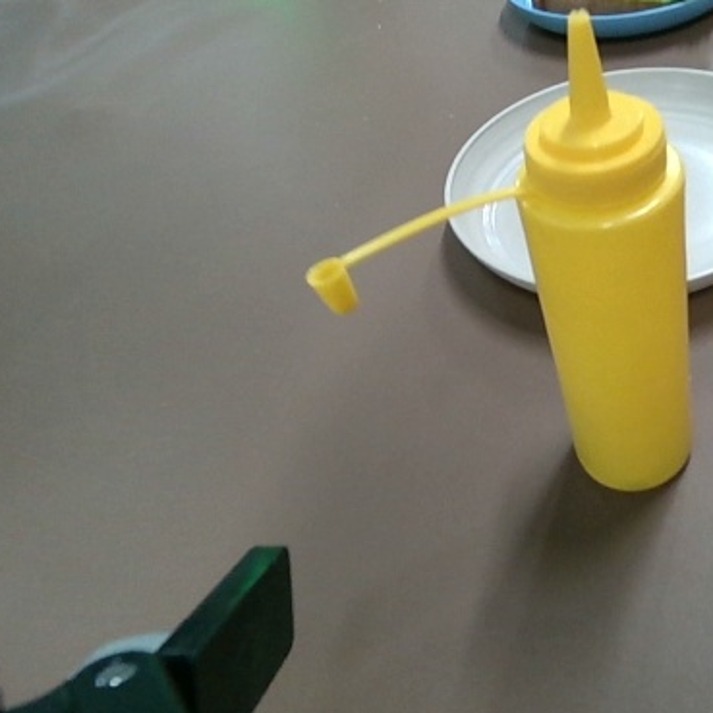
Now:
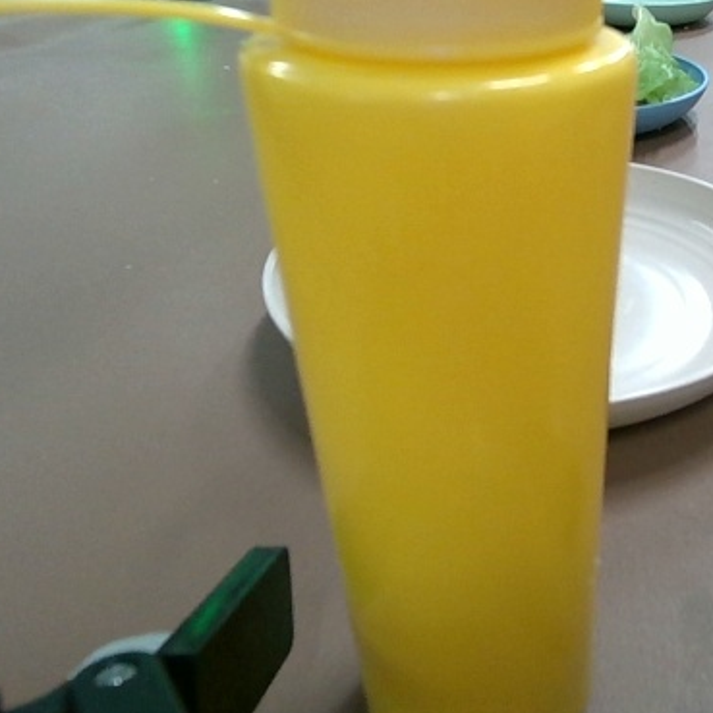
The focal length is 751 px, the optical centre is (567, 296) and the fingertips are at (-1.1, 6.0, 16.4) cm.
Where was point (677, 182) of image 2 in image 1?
out of view
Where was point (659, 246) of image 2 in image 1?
out of view
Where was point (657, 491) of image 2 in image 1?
out of view
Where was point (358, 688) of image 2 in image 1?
[571, 450]
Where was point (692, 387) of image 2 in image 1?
out of view
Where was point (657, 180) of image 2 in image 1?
out of view
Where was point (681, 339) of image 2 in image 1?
out of view
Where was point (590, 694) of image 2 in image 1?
[693, 443]
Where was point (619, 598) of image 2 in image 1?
[705, 392]
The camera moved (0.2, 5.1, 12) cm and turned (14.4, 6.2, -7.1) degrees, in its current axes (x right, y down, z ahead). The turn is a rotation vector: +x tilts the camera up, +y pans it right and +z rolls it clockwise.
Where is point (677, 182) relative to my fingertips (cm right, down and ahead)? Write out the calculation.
Match in image 1: out of view, so can't triangulate
Depth by eye ≈ 34.8 cm
Right of the camera = (x - centre x) × depth / focal length = (677 - 567) × 34.8 / 751 = 5.1 cm
Down from the camera = (y - centre y) × depth / focal length = (182 - 296) × 34.8 / 751 = -5.3 cm
Offset = (right, down, depth) - fingertips = (5.1, -5.3, 34.8) - (-1.1, 6.0, 16.4) = (6.2, -11.3, 18.4) cm
Between the fingers? no
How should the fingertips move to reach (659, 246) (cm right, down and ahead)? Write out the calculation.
Match in image 1: out of view, so can't triangulate
Depth by eye ≈ 32.9 cm
Right of the camera = (x - centre x) × depth / focal length = (659 - 567) × 32.9 / 751 = 4.0 cm
Down from the camera = (y - centre y) × depth / focal length = (246 - 296) × 32.9 / 751 = -2.2 cm
Offset = (right, down, depth) - fingertips = (4.0, -2.2, 32.9) - (-1.1, 6.0, 16.4) = (5.1, -8.2, 16.5) cm
Between the fingers? no
